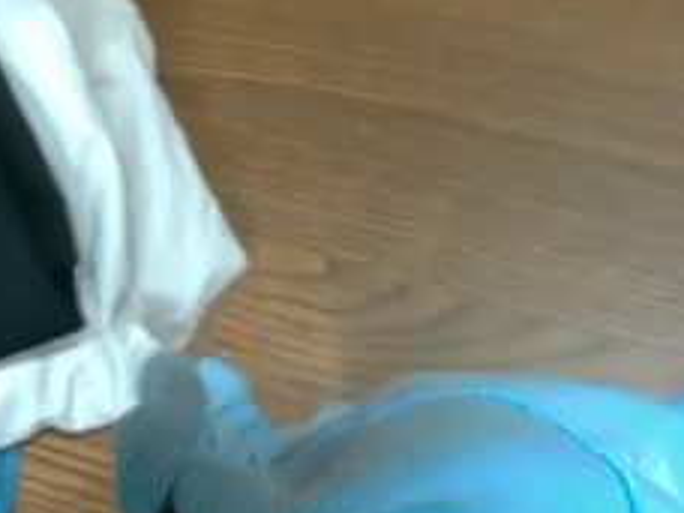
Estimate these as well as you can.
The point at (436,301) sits 0.47 m from the camera.
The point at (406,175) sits 0.49 m from the camera.
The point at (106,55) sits 0.45 m from the camera.
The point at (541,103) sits 0.50 m from the camera.
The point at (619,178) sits 0.49 m from the camera.
